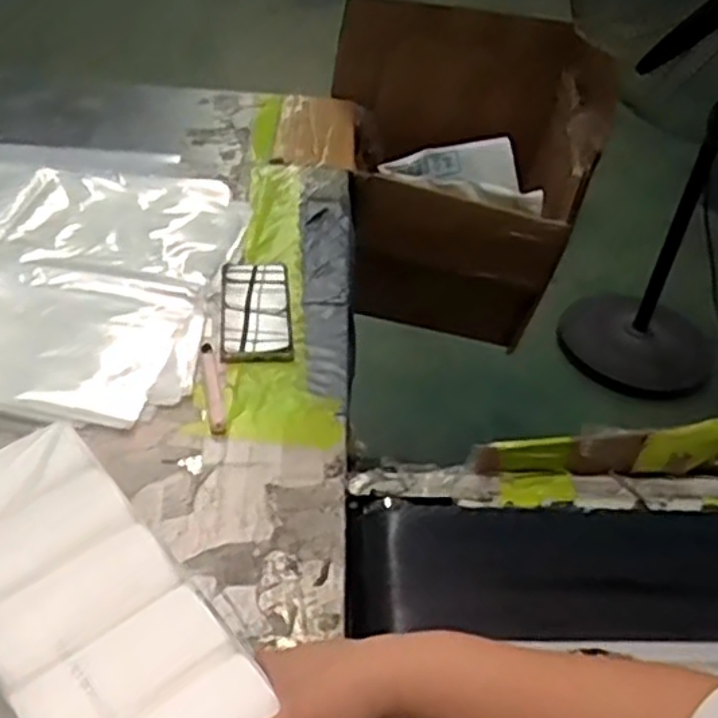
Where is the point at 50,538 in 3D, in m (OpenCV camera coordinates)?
(-0.216, 0.125, 0.561)

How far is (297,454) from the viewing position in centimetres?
75.2

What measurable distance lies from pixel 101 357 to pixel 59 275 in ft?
0.438

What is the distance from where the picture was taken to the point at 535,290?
1.282m

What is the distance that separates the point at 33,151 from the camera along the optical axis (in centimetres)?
109.6

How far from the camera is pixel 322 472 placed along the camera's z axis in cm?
73.8

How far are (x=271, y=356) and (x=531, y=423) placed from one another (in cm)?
114.6

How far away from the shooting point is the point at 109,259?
94.6cm

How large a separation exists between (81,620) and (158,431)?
256 millimetres

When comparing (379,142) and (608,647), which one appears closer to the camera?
(608,647)

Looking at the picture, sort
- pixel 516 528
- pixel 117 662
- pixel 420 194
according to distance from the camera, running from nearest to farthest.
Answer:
1. pixel 117 662
2. pixel 516 528
3. pixel 420 194

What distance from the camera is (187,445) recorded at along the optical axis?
2.455 feet

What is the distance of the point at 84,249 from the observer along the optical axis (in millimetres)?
951

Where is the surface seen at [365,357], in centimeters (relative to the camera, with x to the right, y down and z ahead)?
(1.6, -0.3, 187.9)

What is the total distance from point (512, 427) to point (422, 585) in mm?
1227

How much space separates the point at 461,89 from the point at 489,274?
28.7cm

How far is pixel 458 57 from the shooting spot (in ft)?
3.941

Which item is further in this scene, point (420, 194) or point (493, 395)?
point (493, 395)

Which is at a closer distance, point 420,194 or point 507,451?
point 507,451

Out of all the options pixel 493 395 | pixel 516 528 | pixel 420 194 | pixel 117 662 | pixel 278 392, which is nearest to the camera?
pixel 117 662

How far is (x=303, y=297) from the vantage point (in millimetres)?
925

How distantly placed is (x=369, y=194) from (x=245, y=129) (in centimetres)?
21.8

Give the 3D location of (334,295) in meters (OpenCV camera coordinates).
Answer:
(-0.028, -0.074, 0.932)
